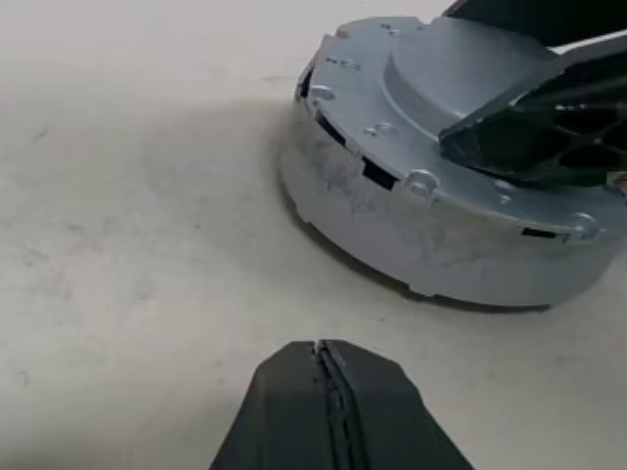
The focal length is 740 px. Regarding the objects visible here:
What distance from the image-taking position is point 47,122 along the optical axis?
0.191 metres

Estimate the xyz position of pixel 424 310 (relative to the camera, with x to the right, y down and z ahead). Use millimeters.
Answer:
(25, 18, 171)

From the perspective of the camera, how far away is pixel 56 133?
0.188 meters

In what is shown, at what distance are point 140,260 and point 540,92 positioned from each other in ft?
0.290

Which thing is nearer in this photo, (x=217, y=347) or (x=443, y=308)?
(x=217, y=347)

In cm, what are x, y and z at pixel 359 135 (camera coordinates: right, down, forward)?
(1.0, -2.1, 16.2)

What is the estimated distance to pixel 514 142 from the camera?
0.152 metres

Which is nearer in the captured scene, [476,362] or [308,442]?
[308,442]

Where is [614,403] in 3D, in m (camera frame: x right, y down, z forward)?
(0.066, 0.037, 0.163)

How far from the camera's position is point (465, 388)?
15.6 cm

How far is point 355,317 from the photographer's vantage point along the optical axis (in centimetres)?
16.4

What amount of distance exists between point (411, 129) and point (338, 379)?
99 millimetres

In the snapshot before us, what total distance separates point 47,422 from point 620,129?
0.116 m

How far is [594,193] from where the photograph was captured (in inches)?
6.53

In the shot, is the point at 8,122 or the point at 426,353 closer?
the point at 426,353

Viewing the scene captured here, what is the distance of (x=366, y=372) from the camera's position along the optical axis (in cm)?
8.3

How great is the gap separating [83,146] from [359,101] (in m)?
0.071

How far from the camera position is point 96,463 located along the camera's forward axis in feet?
0.398

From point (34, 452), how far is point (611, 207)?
127 millimetres

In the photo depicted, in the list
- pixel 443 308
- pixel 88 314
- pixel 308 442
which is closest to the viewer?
pixel 308 442

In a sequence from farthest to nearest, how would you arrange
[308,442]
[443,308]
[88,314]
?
[443,308]
[88,314]
[308,442]

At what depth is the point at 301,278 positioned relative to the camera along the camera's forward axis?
17.0cm
